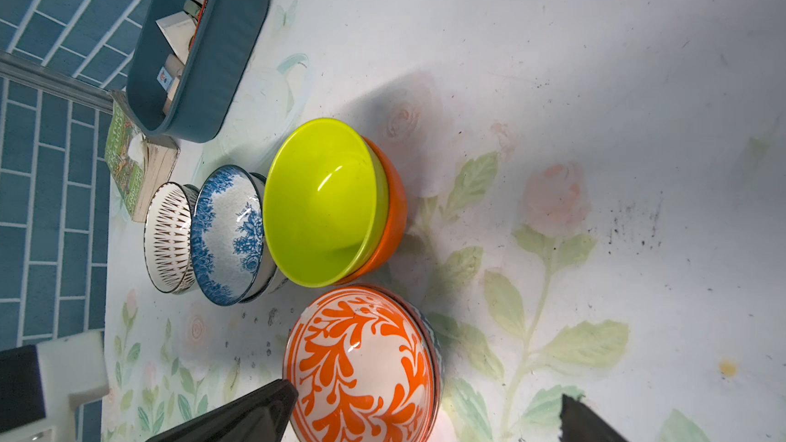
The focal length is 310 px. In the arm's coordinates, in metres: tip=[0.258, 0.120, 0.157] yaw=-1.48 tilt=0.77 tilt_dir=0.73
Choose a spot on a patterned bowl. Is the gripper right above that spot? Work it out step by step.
Patterned bowl: at (361, 381)
Going straight down, the gripper lands at: (515, 341)
Error right in the picture ~ -0.107 m
Error up in the picture ~ -0.032 m
Picture right, in the arm's axes = (cos(yaw), sin(yaw)) = (cos(-1.48), sin(-1.48)) = (0.091, -0.996)
Picture up, in the arm's axes = (-sin(yaw), cos(yaw)) = (0.996, 0.091)
Move = error right * picture right + error up * picture up = -0.107 * (0.091, -0.996) + (-0.032) * (0.996, 0.091) = (-0.042, 0.104) m
Target = tip + move = (0.258, 0.120) + (-0.042, 0.104) = (0.216, 0.224) m
Length of the move = sqrt((-0.042)**2 + 0.104**2) = 0.112 m
Lined up (within 0.02 m)? 0.112 >= 0.02, so no
